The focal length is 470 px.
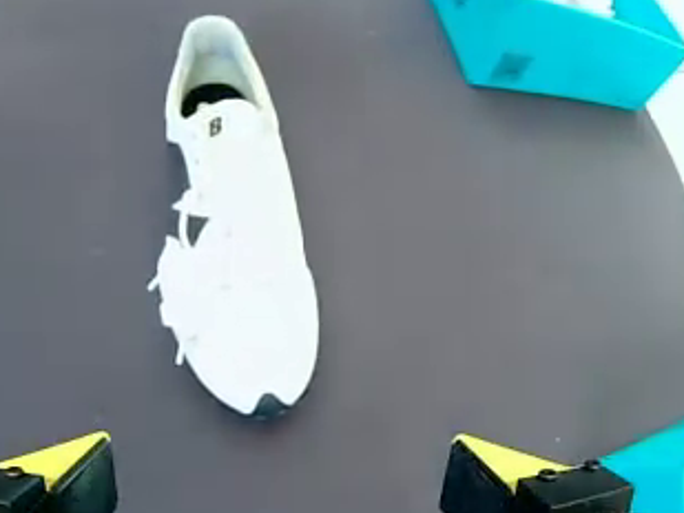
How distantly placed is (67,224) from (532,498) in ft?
1.284

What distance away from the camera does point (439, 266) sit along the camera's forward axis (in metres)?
0.397

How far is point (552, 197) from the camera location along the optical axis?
0.455 metres

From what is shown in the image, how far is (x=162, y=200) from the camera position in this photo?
0.373 metres

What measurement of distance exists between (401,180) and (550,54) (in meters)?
0.238

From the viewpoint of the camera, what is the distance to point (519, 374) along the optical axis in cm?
37.4

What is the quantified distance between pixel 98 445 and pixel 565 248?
17.61 inches

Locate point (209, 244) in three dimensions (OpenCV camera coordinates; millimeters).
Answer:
(-84, -8, 287)

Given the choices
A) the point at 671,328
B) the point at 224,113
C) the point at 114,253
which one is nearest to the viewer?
the point at 224,113

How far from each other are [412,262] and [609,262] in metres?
0.232

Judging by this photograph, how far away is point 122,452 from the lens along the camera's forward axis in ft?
0.956

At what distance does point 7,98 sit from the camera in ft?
1.260

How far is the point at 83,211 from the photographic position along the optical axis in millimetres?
355

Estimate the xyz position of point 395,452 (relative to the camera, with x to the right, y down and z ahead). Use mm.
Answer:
(43, 147, 331)

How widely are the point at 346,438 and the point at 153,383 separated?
0.150 meters

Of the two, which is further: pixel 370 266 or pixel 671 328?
pixel 671 328

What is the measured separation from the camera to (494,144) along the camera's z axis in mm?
465

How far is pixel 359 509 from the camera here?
310 mm

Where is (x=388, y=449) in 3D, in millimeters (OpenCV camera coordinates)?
(38, 145, 331)

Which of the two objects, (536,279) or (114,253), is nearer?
(114,253)

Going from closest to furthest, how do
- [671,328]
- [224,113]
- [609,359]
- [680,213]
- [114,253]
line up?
[224,113] → [114,253] → [609,359] → [671,328] → [680,213]

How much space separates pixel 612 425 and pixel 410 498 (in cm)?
21.6

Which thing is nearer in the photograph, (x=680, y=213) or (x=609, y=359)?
(x=609, y=359)
